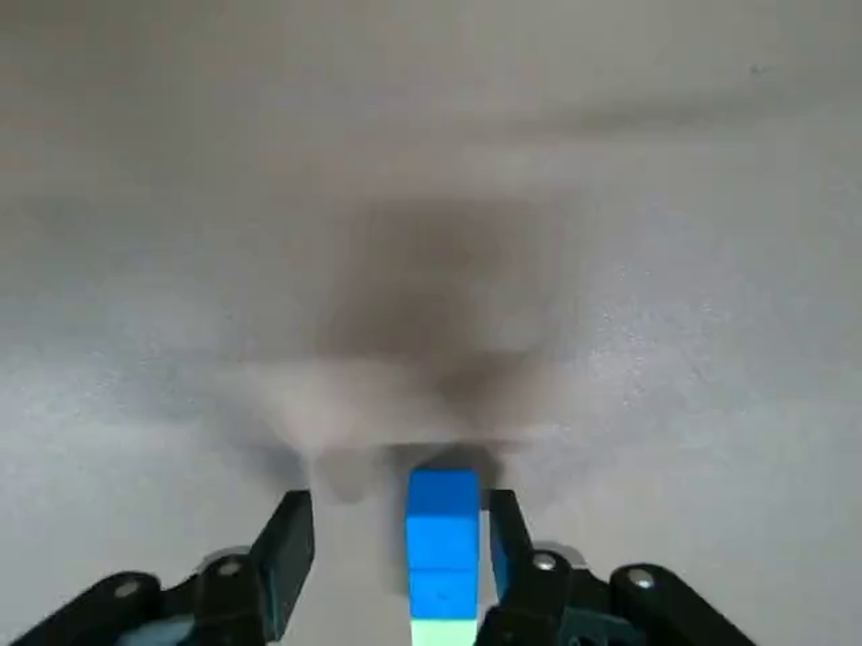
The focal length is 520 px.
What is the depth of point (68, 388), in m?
0.147
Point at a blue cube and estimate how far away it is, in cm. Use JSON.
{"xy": [443, 517], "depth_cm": 13.0}
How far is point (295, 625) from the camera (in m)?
0.178
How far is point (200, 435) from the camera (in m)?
0.151
